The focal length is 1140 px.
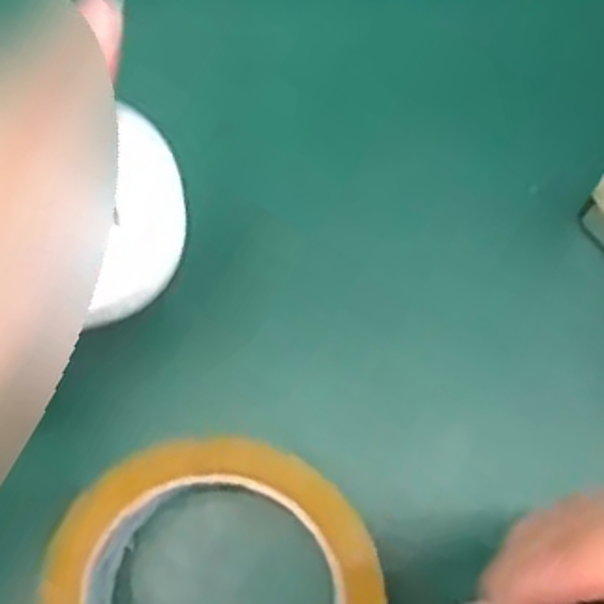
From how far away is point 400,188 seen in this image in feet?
1.51

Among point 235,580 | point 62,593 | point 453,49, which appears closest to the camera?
point 62,593

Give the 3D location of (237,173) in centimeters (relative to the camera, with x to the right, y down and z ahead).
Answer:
(-2.6, -5.2, 46.4)

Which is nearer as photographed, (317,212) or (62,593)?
(62,593)

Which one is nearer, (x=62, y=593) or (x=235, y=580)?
(x=62, y=593)

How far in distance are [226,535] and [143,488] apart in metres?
0.06

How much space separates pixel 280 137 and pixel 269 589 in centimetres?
17.7

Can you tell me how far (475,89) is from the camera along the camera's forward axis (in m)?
0.45

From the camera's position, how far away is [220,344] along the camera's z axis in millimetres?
469

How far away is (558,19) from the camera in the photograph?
437 millimetres

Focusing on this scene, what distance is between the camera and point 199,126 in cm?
46.0

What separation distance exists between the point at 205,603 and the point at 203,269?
137mm

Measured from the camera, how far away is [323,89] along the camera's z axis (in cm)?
45.8

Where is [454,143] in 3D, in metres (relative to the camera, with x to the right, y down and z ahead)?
(0.060, -0.063, 0.452)

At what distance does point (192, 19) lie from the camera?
44.8cm

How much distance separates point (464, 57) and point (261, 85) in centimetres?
8.1

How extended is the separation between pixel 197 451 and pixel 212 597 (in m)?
0.07

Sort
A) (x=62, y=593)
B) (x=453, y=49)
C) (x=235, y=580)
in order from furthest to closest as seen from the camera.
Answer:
1. (x=453, y=49)
2. (x=235, y=580)
3. (x=62, y=593)

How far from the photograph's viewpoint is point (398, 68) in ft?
1.49

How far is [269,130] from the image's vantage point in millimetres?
462

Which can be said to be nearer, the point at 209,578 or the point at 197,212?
the point at 209,578

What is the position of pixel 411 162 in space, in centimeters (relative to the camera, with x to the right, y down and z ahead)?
(4.4, -5.6, 45.7)

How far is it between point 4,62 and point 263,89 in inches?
8.06
